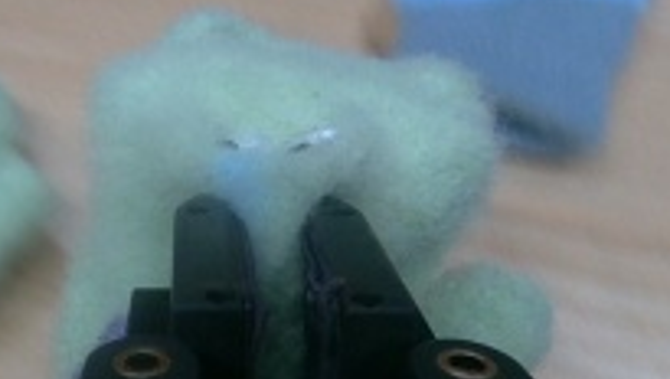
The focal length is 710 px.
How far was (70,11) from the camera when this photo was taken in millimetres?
219

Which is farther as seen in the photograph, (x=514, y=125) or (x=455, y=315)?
(x=514, y=125)

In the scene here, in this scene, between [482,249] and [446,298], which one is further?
[482,249]

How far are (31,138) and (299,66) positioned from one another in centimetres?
12.1

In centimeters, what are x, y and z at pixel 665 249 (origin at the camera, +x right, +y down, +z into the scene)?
(7.9, 1.5, 19.3)

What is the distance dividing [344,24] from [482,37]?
0.042 metres

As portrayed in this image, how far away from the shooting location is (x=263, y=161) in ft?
0.284

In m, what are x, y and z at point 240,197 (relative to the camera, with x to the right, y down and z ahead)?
(-0.012, 0.001, 0.087)

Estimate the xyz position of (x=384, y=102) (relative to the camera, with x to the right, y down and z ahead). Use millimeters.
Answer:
(6, -11, 94)

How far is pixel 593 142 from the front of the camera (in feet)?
0.635

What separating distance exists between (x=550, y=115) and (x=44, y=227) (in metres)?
0.132

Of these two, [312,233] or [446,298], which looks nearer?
[312,233]

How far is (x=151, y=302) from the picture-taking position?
8.0cm

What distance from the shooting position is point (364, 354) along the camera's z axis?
0.243 ft

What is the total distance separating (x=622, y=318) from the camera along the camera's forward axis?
0.180 meters

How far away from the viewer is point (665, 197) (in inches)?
8.00

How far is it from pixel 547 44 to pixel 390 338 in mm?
156

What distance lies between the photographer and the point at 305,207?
88mm

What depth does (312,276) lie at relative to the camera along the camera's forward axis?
0.082 m

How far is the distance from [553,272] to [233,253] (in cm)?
12.5

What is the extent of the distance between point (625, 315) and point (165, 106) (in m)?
0.132

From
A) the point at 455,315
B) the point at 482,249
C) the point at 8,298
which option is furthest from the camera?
the point at 482,249

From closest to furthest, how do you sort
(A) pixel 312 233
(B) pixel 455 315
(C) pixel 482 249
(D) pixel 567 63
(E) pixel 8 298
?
(A) pixel 312 233, (B) pixel 455 315, (E) pixel 8 298, (C) pixel 482 249, (D) pixel 567 63
